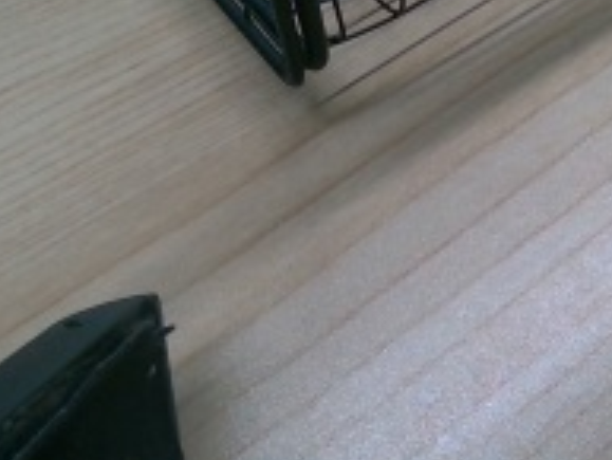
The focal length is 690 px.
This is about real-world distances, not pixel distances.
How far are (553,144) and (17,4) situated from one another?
0.107 metres

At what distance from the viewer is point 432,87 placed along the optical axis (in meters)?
0.124

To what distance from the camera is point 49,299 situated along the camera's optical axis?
0.116 metres

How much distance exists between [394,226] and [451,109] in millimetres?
25

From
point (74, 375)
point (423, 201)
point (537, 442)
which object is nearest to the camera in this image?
point (74, 375)

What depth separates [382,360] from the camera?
101 mm

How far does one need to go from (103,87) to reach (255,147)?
32 mm

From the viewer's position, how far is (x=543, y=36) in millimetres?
125

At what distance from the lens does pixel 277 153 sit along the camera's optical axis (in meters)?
0.122

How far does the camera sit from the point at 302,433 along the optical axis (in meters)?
0.098

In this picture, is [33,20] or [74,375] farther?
[33,20]

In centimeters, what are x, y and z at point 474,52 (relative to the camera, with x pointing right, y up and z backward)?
(3.1, 3.3, -12.6)

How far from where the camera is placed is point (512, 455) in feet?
0.296

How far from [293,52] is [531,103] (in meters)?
0.042

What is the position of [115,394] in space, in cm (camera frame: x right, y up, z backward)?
(-1.9, -1.7, -7.5)

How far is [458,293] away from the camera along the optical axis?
104mm

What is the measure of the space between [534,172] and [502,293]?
0.023m

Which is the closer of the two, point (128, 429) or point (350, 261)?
point (128, 429)

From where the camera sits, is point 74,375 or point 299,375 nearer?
point 74,375

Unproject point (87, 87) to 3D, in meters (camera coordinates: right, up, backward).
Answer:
(-0.039, 0.026, -0.136)

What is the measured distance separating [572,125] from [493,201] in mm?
21

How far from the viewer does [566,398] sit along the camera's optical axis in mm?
92

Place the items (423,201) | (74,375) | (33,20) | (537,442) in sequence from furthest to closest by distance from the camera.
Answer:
(33,20), (423,201), (537,442), (74,375)
